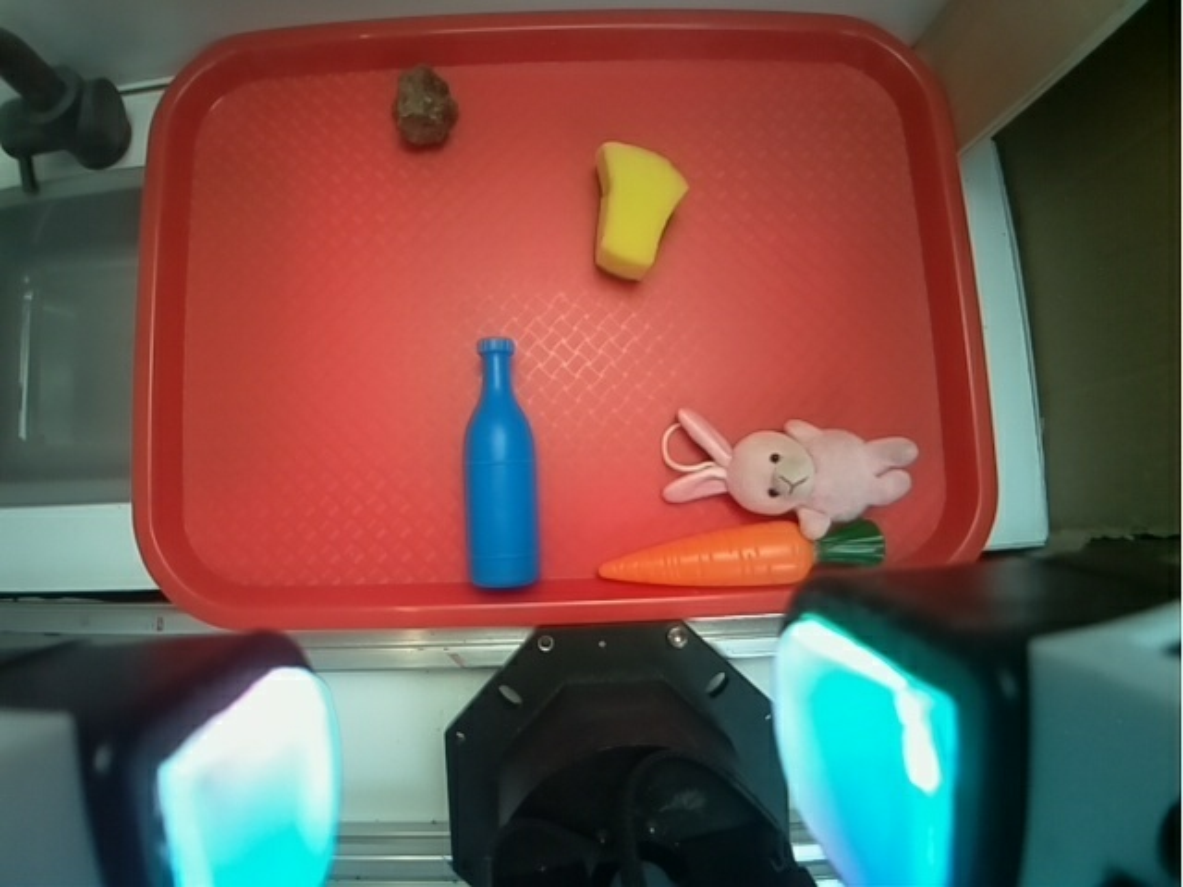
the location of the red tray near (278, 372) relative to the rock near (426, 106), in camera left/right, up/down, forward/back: 7.2 cm to the left, 13.2 cm down and 0.1 cm forward
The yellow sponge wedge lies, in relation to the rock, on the right side of it in the image.
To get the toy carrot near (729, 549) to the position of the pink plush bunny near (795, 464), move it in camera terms 3.1 cm to the right, 3.9 cm up and 0.1 cm back.
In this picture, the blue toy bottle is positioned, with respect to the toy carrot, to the left.
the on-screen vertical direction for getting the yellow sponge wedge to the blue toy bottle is down
